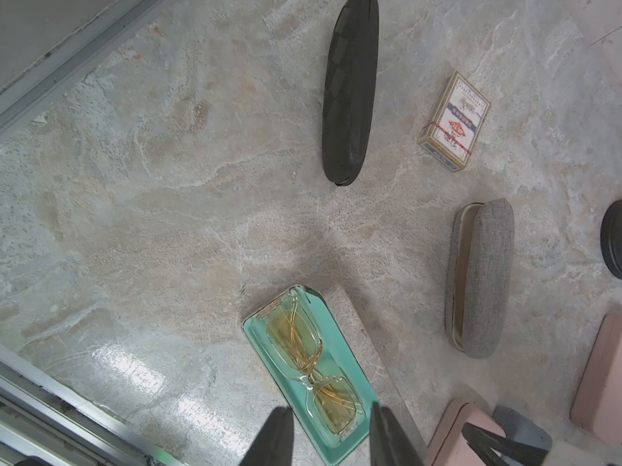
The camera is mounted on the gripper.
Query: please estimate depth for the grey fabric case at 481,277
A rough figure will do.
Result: 0.31 m
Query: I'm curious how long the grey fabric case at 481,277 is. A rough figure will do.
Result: 0.16 m
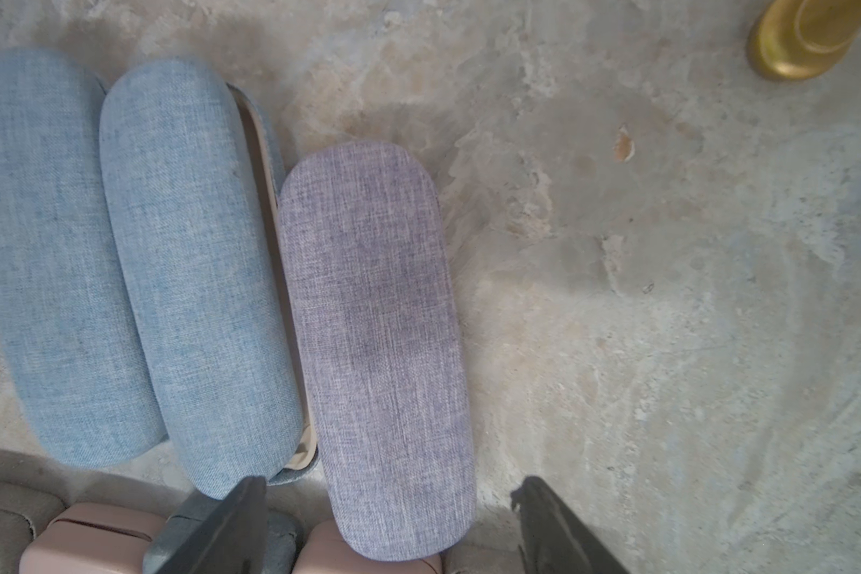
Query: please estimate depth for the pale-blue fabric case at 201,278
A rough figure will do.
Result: 0.13 m
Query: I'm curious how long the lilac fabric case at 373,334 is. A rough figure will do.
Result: 0.16 m
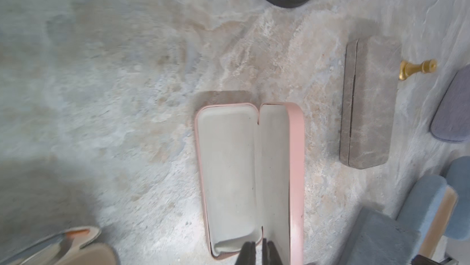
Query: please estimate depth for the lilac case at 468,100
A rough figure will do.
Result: 0.33 m
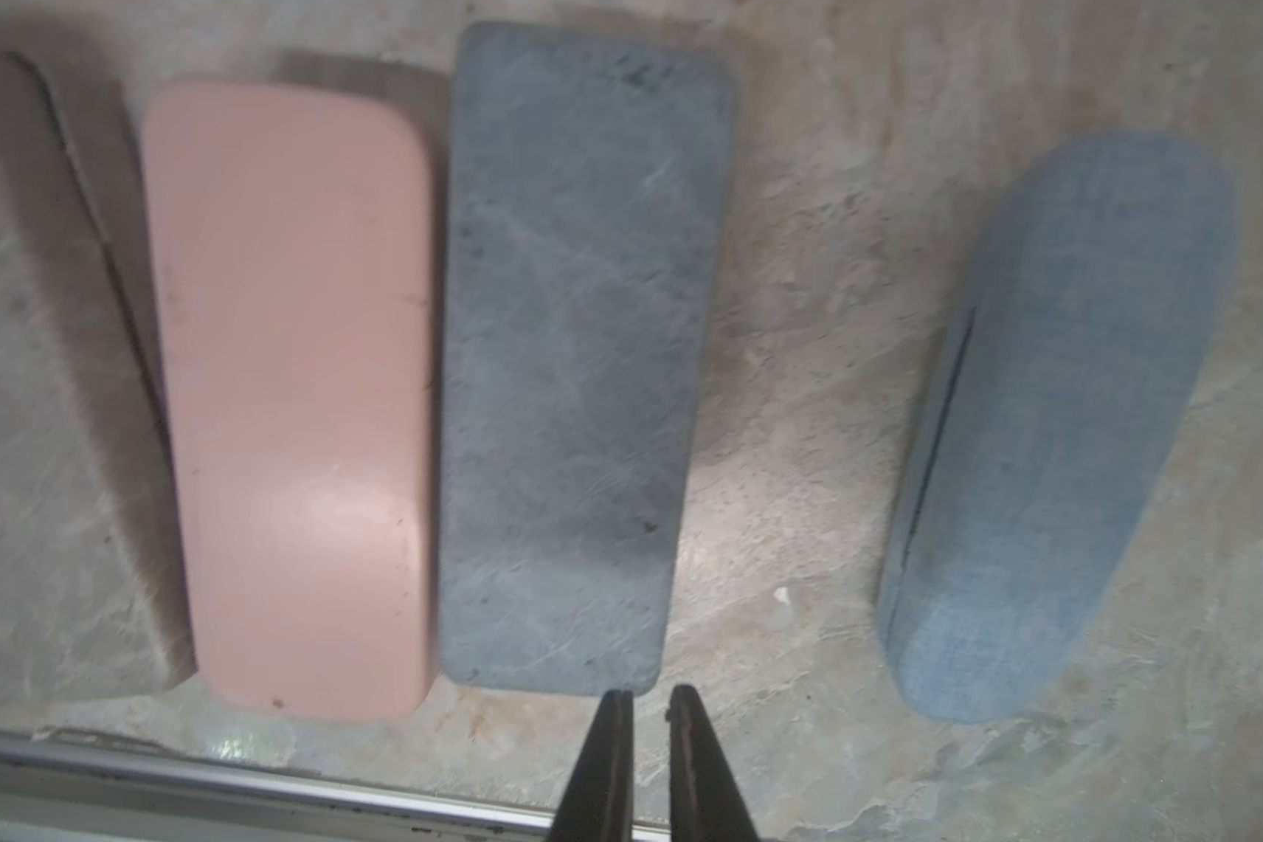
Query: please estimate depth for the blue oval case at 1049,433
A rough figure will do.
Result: 0.13 m
